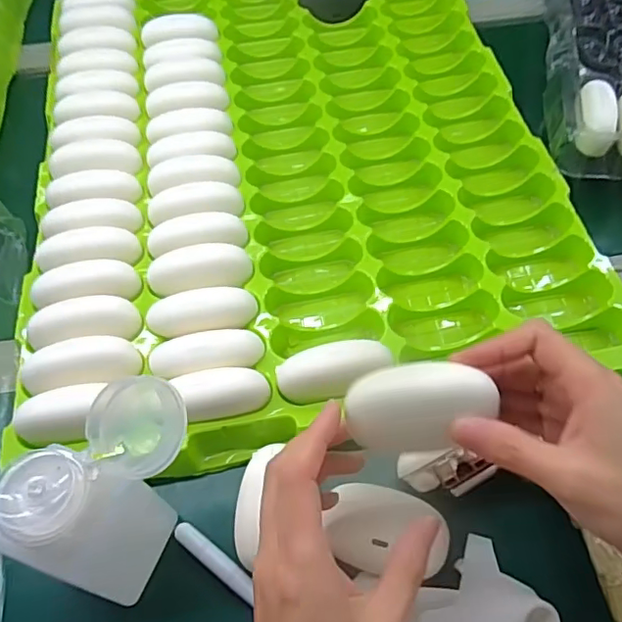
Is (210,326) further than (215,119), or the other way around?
(215,119)

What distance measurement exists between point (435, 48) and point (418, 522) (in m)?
0.462

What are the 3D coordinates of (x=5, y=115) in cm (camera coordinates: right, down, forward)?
(-28.3, -18.1, 52.9)

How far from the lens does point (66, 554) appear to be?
224 millimetres

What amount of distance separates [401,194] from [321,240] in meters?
0.073

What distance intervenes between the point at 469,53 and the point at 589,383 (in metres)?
0.387

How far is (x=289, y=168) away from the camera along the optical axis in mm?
469

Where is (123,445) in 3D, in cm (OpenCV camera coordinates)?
(-8.1, 5.9, 24.1)

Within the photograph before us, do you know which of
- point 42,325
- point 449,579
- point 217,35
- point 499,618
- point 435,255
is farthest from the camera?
point 217,35

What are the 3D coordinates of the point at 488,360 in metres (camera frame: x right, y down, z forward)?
(0.080, 0.023, 0.246)

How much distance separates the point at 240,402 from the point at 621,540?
0.196 m

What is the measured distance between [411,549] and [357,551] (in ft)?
0.187

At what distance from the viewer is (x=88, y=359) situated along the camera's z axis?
0.335 m

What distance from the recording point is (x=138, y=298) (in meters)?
0.375

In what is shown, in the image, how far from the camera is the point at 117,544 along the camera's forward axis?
0.253 meters

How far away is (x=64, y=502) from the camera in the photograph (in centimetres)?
22.2

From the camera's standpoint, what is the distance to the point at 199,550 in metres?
0.294

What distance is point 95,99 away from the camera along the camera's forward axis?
474 mm

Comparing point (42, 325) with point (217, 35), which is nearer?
point (42, 325)

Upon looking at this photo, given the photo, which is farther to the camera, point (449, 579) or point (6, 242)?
point (6, 242)

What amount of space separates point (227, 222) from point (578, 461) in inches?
10.76

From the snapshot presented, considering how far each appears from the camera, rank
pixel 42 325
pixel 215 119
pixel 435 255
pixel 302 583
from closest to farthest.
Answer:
pixel 302 583, pixel 42 325, pixel 435 255, pixel 215 119

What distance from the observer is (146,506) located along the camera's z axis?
0.272 m
